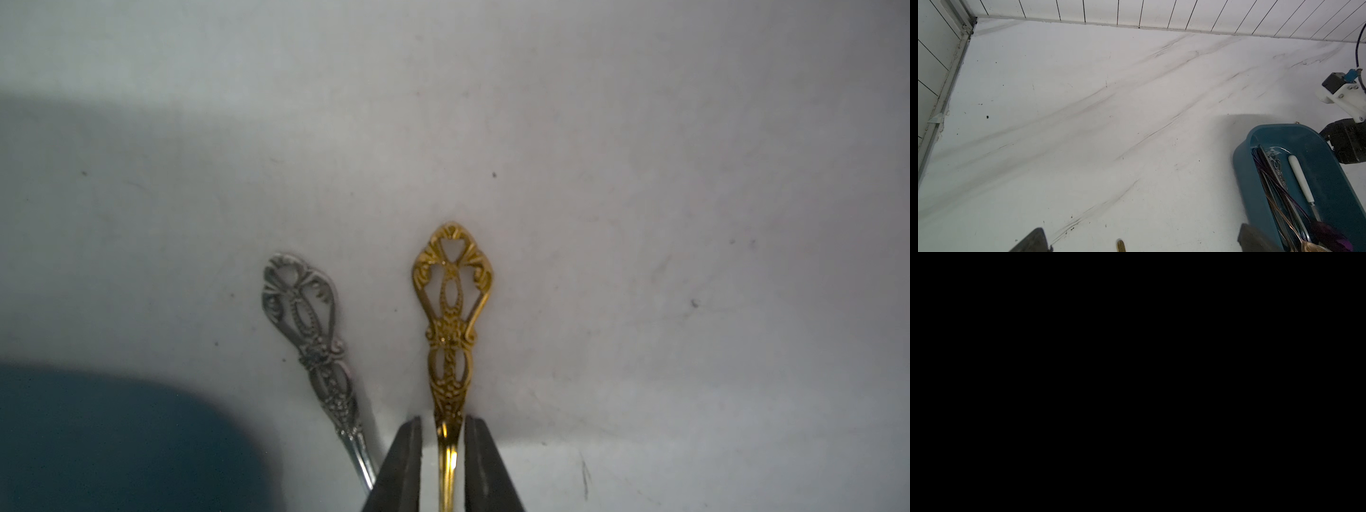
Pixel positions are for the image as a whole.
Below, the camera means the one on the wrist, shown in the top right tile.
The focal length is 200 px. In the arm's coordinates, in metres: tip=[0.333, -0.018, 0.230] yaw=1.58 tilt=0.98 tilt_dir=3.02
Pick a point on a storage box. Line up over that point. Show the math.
Storage box: pixel (1340, 190)
Spot straight below the gripper: (1110, 236)
Error right in the image ~ 0.350 m
Error up in the image ~ 0.059 m
Image right, in the arm's axes = (cos(yaw), sin(yaw)) = (cos(1.58), sin(1.58)) = (-0.009, 1.000)
Image up, in the arm's axes = (-sin(yaw), cos(yaw)) = (-1.000, -0.009)
Move = error right * image right + error up * image up = 0.350 * (-0.009, 1.000) + 0.059 * (-1.000, -0.009) = (-0.062, 0.349) m
Target = tip + move = (0.333, -0.018) + (-0.062, 0.349) = (0.271, 0.331) m
Length of the move = sqrt((-0.062)**2 + 0.349**2) = 0.354 m
Already lined up (within 0.02 m)? 0.354 >= 0.02, so no
